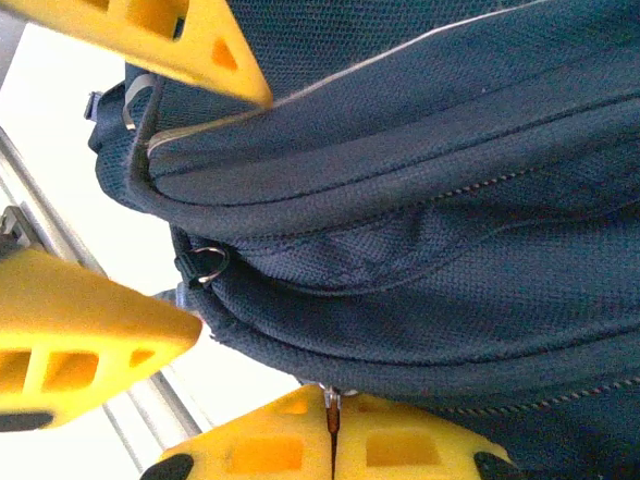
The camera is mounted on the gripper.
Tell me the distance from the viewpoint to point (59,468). 35.2cm
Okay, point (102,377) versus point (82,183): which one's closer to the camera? point (102,377)
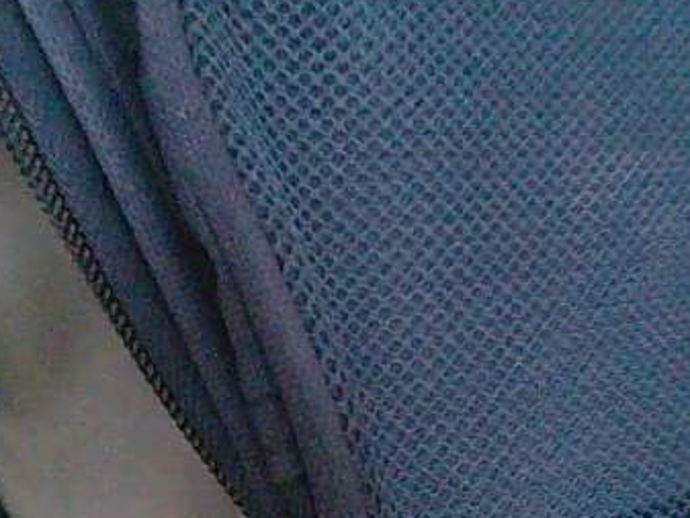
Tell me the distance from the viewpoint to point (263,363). 8.6cm
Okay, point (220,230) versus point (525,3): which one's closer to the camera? point (220,230)
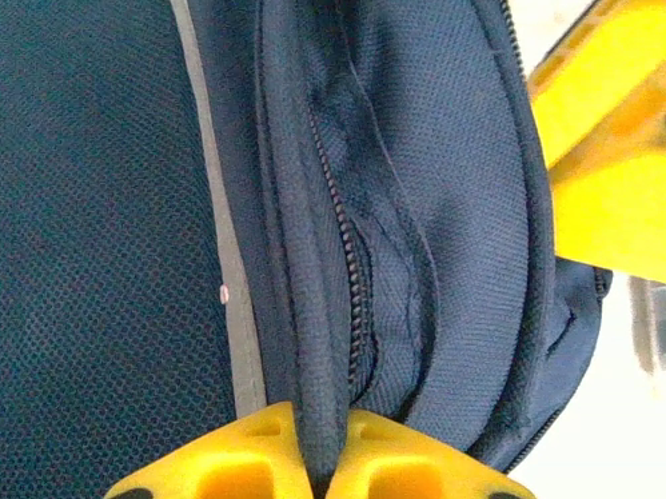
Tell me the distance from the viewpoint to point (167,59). 15.4cm
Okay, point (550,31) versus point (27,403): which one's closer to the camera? point (27,403)
